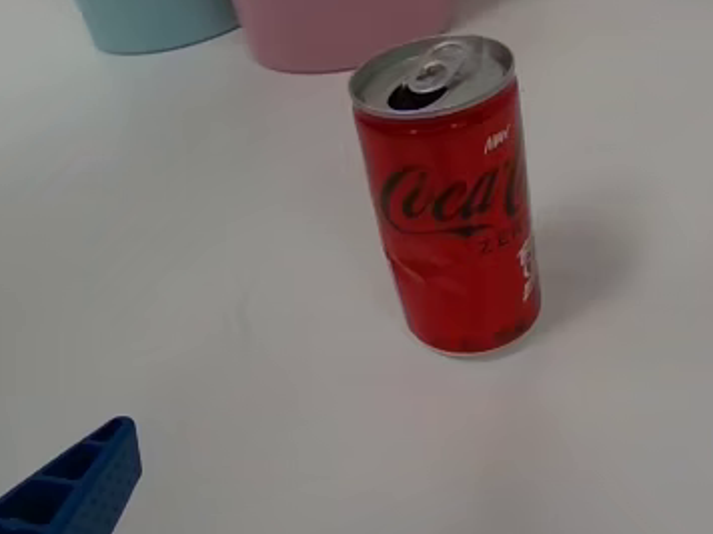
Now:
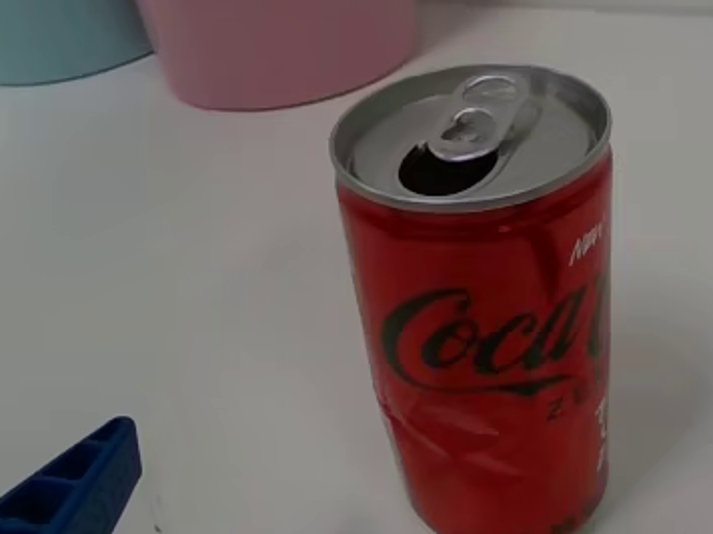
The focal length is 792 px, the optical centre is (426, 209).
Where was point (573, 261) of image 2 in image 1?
[487, 150]
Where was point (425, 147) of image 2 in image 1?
[406, 85]
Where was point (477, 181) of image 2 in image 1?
[432, 102]
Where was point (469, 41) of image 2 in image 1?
[494, 15]
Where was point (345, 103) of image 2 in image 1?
hidden
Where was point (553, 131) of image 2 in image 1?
[481, 74]
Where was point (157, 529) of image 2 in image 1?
[244, 341]
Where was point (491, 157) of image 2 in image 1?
[443, 89]
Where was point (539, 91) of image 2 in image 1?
[479, 50]
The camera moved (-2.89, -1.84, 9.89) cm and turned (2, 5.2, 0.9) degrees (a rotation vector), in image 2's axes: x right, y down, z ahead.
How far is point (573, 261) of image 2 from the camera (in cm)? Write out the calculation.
In image 1: (487, 150)
Lens distortion: small
Without the rotation = (487, 150) rotated by (-2, -5.2, -0.9) degrees = (414, 178)
Disparity in x = 414 - 573 = -159 px
Pixels from centre = 414 - 426 = -12 px
Depth = (focal length · move right - pixels from centre · move ahead) / disparity = (792 · (-2.89) - (-12) · 9.89) / (-159) = (-2288.88 - (-118.68)) / (-159) = -2170.2 / (-159) = 13.6 cm
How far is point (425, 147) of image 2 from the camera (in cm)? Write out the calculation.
In image 1: (406, 85)
Lens distortion: small
Without the rotation = (406, 85) rotated by (-2, -5.2, -0.9) degrees = (332, 113)
Disparity in x = 332 - 425 = -93 px
Pixels from centre = 332 - 426 = -94 px
Depth = (focal length · move right - pixels from centre · move ahead) / disparity = (792 · (-2.89) - (-94) · 9.89) / (-93) = (-2288.88 - (-929.66)) / (-93) = -1359.22 / (-93) = 14.6 cm
